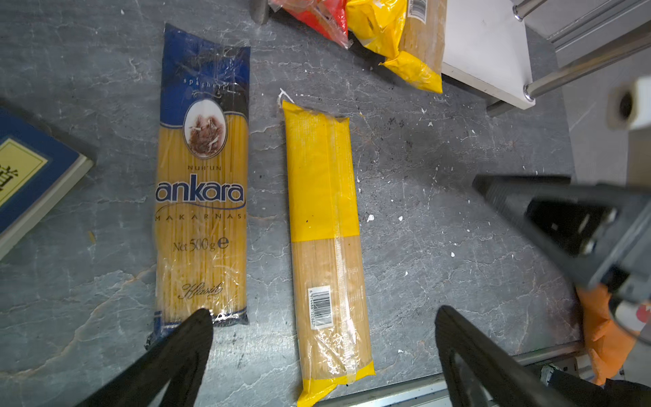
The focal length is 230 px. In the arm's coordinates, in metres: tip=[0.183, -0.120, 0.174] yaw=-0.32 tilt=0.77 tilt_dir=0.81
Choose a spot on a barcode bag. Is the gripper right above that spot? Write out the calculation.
Barcode bag: at (324, 224)
Spot straight below the gripper: (262, 278)
Offset right in the picture ≈ 0.060 m
Offset up in the picture ≈ 0.054 m
Picture right, in the arm's axes = (cos(yaw), sin(yaw)) = (cos(-0.32), sin(-0.32)) = (0.949, -0.315)
Picture up, in the arm's axes = (-sin(yaw), cos(yaw)) = (0.315, 0.949)
Move = offset right * picture right + offset up * picture up = 0.060 * (0.949, -0.315) + 0.054 * (0.315, 0.949) = (0.074, 0.032) m
Goal = tip + move = (0.183, -0.120) + (0.074, 0.032) = (0.257, -0.088) m
Length of the move = sqrt(0.074^2 + 0.032^2) = 0.081 m
Lined up (within 0.02 m)? 0.081 >= 0.02, so no
